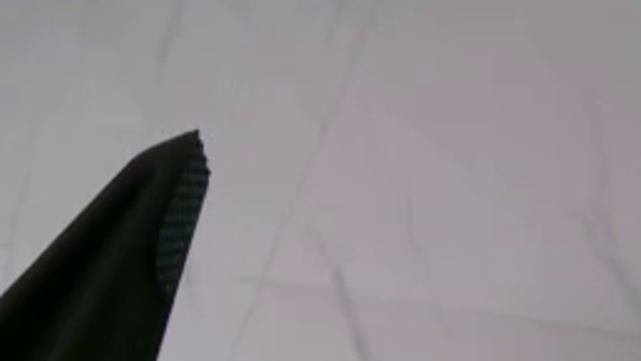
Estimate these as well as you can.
Query: camera to pixel [244, 319] distance pls
(in meters) Leave out the unit.
Result: 1.39
Query: Which sits closer to the camera, pixel [440, 210] or pixel [132, 11], in this frame?
Result: pixel [440, 210]
Query: Pixel [433, 41] or pixel [585, 153], farther from camera?
Result: pixel [433, 41]
Query: Camera-to-pixel [421, 16] range? (in meters) Leave out the unit.
Result: 1.56
Query: Depth estimate for pixel [617, 43], please. (in meters) Leave out the unit.
Result: 1.31
Query: Tell me the distance between pixel [421, 16] and pixel [440, 210]. (in meters) Leave out the unit.
Result: 0.44
Query: distance from pixel [617, 43] to pixel [433, 41]? (in meters) Leave out the unit.
Result: 0.35
